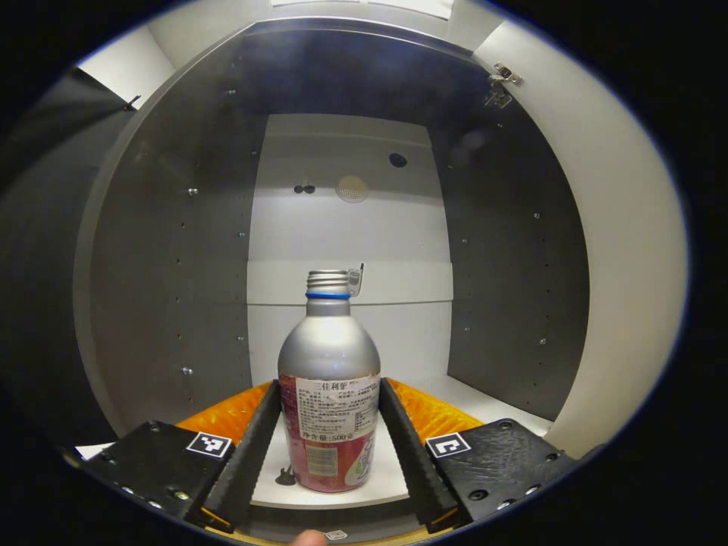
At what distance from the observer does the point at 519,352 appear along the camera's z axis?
0.753 ft

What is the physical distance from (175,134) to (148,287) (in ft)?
0.407

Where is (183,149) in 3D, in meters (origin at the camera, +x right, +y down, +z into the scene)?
(-0.132, -0.108, 0.121)

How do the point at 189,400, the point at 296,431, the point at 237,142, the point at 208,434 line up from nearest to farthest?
1. the point at 208,434
2. the point at 296,431
3. the point at 189,400
4. the point at 237,142

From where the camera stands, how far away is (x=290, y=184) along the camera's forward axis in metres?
0.336

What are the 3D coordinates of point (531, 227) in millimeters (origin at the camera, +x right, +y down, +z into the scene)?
(187, -56, 217)

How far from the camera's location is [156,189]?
102mm

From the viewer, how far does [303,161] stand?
345mm

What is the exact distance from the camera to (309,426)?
0.101 meters

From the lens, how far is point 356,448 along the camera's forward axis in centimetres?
10.4

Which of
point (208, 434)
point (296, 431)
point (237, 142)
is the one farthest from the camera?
point (237, 142)

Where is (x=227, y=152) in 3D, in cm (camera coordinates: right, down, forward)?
(-14.7, -15.3, 20.6)

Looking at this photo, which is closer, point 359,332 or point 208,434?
point 208,434

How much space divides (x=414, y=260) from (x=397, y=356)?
0.167m

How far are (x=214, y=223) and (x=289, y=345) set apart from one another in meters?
0.170

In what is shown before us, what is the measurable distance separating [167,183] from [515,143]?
0.347 metres

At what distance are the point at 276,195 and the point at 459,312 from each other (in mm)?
347

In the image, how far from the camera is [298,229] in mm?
331

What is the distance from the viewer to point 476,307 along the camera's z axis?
319mm

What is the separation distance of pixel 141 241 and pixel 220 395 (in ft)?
0.623

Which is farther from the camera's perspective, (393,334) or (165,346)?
(393,334)

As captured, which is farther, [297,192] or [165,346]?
[297,192]

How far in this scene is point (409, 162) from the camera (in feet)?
1.267
